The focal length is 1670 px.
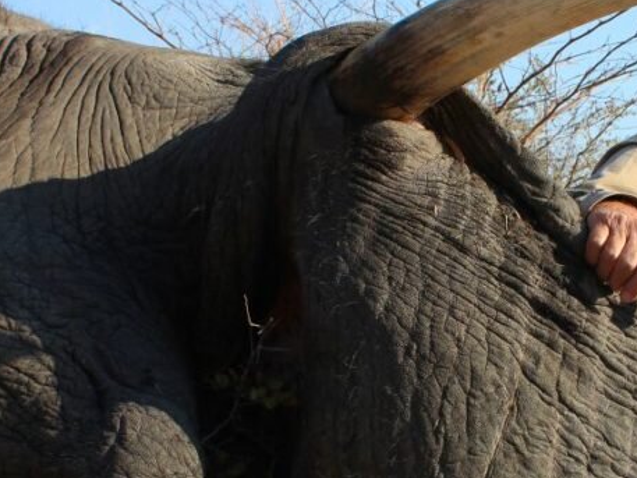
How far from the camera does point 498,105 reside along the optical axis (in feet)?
24.3

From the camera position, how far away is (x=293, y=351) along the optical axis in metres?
3.60

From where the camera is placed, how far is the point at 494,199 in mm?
3476

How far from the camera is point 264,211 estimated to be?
3678 mm

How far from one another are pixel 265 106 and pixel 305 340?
0.58 meters

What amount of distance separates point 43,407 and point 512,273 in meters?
1.00

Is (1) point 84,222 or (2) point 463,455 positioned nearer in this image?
(2) point 463,455

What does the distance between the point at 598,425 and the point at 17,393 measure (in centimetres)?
120

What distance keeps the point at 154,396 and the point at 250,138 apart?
0.62m

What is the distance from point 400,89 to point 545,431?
0.75m

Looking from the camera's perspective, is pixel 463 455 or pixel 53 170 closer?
pixel 463 455

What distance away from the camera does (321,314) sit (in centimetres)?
338

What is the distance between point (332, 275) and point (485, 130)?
0.46 m

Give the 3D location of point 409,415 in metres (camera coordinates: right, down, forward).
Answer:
(0.18, 0.34, 3.22)

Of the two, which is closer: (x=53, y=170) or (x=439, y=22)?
(x=439, y=22)

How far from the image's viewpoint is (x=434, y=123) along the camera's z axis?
355cm

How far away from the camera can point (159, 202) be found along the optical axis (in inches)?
153

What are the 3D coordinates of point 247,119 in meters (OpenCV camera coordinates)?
(-0.16, -0.26, 3.74)

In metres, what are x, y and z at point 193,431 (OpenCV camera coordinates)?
(-0.26, 0.40, 3.47)

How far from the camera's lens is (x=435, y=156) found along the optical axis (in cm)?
349

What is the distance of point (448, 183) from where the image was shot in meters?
3.46
